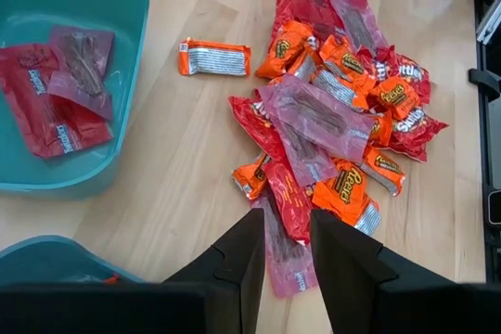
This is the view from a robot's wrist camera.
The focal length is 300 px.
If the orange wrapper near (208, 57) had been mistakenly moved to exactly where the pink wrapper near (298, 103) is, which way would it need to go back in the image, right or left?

Left.

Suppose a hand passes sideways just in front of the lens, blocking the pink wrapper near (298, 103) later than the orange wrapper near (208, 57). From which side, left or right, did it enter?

Left.

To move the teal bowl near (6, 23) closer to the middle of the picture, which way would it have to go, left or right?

Right.

